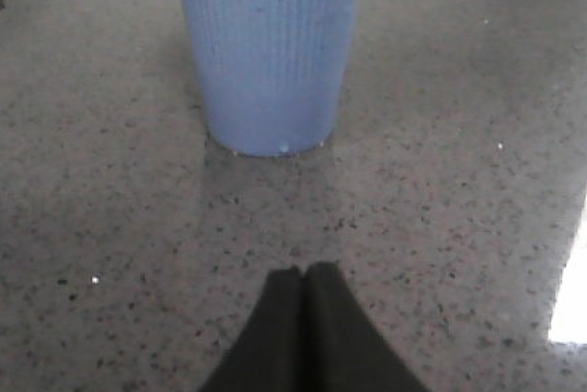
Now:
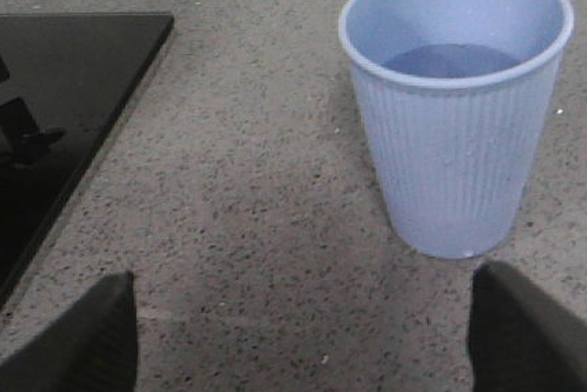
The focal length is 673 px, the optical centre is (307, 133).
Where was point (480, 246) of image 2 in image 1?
[296, 141]
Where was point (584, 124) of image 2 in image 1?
[404, 74]
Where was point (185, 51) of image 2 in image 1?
[8, 13]
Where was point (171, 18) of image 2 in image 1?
out of view
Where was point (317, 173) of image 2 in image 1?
[136, 97]
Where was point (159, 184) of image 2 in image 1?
out of view
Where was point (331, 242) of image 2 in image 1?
[140, 144]
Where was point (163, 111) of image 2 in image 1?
out of view
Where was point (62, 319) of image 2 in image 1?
on the gripper
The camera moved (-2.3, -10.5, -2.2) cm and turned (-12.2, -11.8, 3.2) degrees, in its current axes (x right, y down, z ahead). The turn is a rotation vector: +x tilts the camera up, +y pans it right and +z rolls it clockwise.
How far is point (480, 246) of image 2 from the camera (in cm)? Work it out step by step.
In image 1: (296, 141)
Lens distortion: small
Without the rotation = (296, 141) rotated by (12.2, 11.8, -3.2) degrees = (434, -9)
Parallax in y = -9 - 246 = -255 px
Pixels from centre = -9 - 133 = -142 px
Depth = (focal length * move down - pixels from centre * move ahead) / parallax = (673 * (-10.5) - (-142) * (-2.2)) / (-255) = (-7066.5 - 312.4) / (-255) = -7378.9 / (-255) = 28.9 cm
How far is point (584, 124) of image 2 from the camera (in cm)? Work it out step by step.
In image 1: (404, 74)
Lens distortion: small
Without the rotation = (404, 74) rotated by (12.2, 11.8, -3.2) degrees = (552, -94)
Parallax in y = -94 - 124 = -218 px
Pixels from centre = -94 - 133 = -227 px
Depth = (focal length * move down - pixels from centre * move ahead) / parallax = (673 * (-10.5) - (-227) * (-2.2)) / (-218) = (-7066.5 - 499.4) / (-218) = -7565.9 / (-218) = 34.7 cm
